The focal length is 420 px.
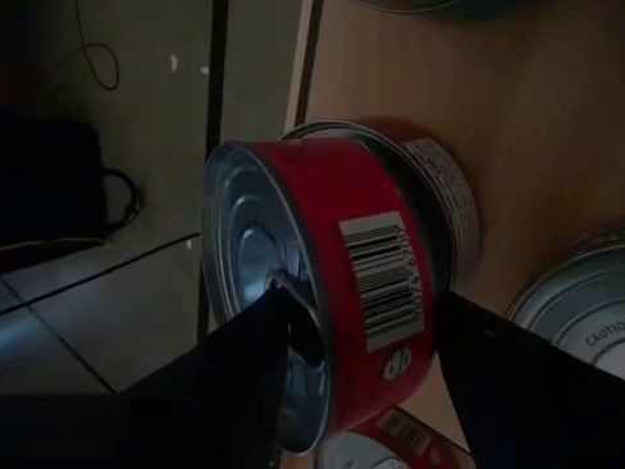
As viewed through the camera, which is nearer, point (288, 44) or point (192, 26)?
point (288, 44)

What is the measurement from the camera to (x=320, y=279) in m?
0.086

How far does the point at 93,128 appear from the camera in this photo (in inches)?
79.58

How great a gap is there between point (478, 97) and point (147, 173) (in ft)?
6.245

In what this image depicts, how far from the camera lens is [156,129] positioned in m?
1.731

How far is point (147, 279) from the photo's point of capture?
6.970 feet

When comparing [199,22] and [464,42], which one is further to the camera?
[199,22]

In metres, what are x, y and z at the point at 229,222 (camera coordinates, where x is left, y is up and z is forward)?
(0.024, 0.004, 0.126)

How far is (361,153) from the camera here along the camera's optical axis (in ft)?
0.354

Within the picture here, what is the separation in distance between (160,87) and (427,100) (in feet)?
5.585

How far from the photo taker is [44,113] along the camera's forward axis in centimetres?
225.4

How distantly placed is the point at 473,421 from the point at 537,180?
84 mm

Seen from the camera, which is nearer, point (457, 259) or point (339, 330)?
point (339, 330)

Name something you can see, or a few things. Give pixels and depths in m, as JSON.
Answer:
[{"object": "red tin", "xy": [341, 272], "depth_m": 0.088}, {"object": "silver lid", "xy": [257, 250], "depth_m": 0.117}]

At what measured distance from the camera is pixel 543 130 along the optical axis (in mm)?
126

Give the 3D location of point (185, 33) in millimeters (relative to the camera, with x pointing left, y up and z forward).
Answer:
(438, 697, 1479)

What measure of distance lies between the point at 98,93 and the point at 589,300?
2.179 metres

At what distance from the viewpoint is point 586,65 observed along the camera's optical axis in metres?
0.115
